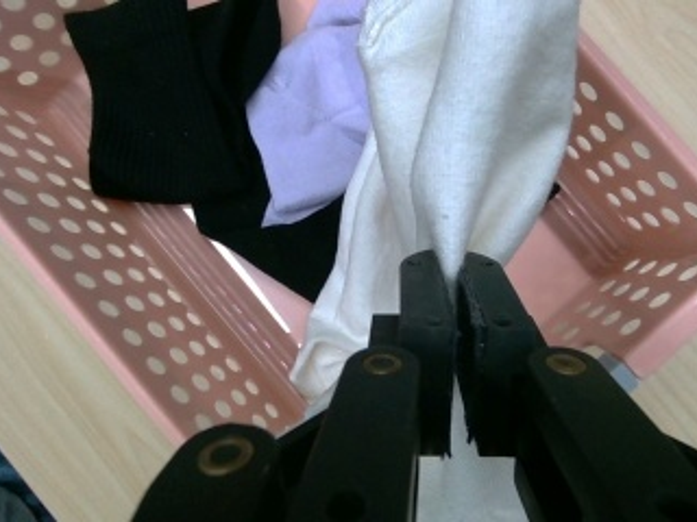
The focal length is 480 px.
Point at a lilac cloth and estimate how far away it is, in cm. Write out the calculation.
Position in the image: (308, 103)
Endpoints: (305, 30), (312, 212)
Size in the image = sqrt((312 - 305)^2 + (212 - 30)^2) = 182 px
Physical size ≈ 9.1 cm
Distance = focal length * physical size / size in the image = 480 * 9.1 / 182 = 24.0 cm
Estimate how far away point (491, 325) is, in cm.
7.8
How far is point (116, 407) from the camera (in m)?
0.260
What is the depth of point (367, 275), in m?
0.215
